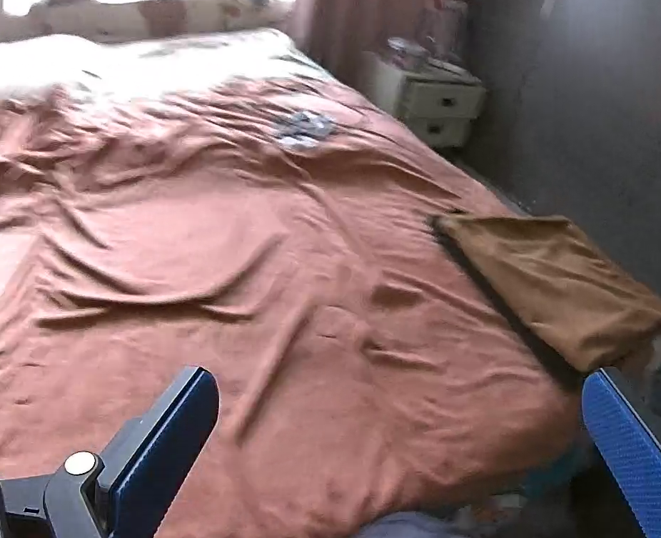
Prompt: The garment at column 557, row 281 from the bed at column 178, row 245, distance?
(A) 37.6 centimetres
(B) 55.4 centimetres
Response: B

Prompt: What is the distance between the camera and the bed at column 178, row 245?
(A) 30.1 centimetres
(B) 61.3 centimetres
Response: B

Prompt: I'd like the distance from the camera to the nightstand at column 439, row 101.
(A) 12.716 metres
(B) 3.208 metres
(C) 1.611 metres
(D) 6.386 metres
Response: C

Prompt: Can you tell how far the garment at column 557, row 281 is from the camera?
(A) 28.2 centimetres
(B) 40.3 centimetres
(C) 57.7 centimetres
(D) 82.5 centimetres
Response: C

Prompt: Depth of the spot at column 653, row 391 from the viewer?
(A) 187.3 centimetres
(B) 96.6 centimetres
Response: B

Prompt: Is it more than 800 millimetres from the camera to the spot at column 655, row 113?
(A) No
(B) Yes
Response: B

